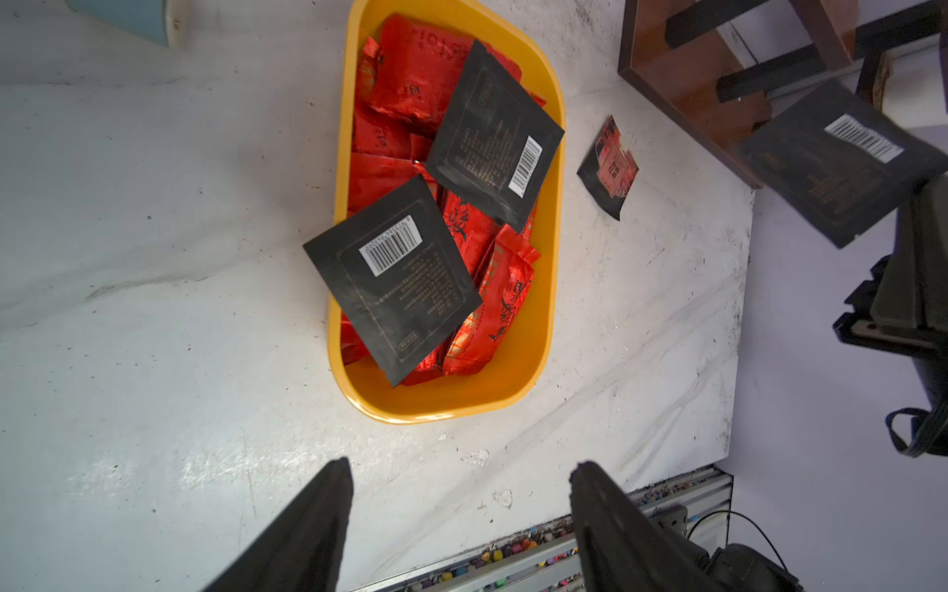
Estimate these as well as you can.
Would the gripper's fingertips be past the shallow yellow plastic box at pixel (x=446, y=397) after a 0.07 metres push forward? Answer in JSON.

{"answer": false}

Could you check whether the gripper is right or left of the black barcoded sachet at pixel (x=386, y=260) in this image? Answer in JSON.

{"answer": "right"}

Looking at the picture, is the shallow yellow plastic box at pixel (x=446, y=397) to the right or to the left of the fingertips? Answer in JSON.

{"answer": "left"}

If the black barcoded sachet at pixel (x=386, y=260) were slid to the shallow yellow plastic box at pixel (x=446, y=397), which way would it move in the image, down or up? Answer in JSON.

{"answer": "down"}

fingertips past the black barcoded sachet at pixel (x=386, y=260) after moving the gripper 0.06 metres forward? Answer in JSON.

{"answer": false}

